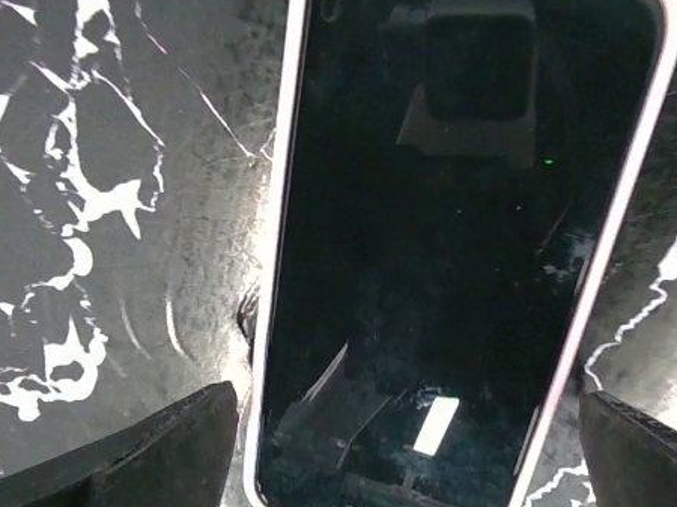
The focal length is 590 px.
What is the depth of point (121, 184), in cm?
14.2
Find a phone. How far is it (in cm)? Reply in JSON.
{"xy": [471, 100], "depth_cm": 12.5}
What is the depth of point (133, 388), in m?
0.166
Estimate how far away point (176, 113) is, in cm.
13.4
